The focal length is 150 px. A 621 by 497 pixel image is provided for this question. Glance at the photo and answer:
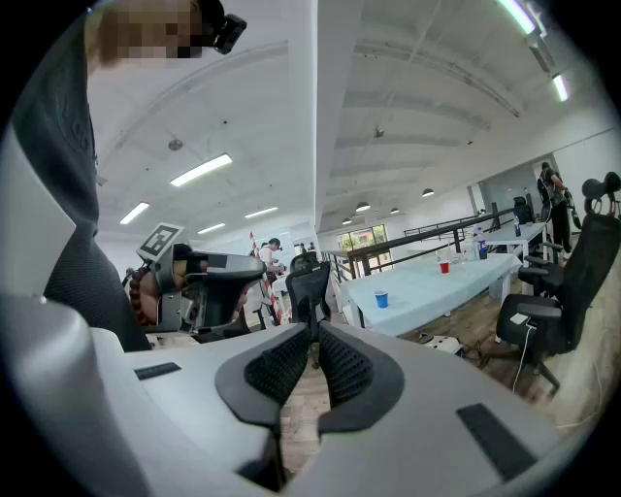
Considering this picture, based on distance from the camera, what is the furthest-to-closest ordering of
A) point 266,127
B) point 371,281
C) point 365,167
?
point 365,167 → point 266,127 → point 371,281

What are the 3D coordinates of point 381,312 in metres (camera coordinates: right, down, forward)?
(0.332, 0.316, 0.649)

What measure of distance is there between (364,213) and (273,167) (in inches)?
207.00

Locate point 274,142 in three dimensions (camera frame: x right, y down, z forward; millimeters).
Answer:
(-916, -2424, 2913)

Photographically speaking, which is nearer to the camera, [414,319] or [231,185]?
[414,319]

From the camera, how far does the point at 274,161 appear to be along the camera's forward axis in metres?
3.602

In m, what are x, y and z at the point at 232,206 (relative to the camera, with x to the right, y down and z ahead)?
(-3.307, -1.668, 5.422)

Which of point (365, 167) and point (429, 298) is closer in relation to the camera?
point (429, 298)

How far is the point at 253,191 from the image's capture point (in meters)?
4.865

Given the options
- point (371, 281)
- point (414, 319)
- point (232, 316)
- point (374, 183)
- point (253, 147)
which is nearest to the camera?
point (232, 316)

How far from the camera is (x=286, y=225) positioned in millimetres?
6433

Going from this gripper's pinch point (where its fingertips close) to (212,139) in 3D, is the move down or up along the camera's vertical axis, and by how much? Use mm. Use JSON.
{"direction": "up", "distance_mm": 2248}

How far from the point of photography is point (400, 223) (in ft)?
24.559

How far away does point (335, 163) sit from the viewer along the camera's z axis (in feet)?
13.929

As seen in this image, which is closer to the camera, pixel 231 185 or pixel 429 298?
pixel 429 298

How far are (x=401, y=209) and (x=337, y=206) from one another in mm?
3650

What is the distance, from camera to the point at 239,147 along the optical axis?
2.736 metres

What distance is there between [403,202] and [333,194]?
4082 mm

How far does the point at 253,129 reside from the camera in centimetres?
238.9

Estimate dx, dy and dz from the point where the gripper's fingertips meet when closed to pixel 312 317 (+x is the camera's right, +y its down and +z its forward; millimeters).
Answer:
(-3, 652, 1281)

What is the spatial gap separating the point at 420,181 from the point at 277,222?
23.750ft

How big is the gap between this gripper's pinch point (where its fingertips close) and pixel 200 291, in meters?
0.166

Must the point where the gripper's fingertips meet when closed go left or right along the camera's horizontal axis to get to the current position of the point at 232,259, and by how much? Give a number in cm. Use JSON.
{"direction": "left", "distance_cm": 10.8}

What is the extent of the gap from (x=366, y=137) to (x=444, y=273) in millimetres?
3952

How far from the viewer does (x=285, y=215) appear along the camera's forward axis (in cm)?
648.7

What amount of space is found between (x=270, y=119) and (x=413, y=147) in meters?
4.422

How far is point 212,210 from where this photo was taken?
520.3 centimetres
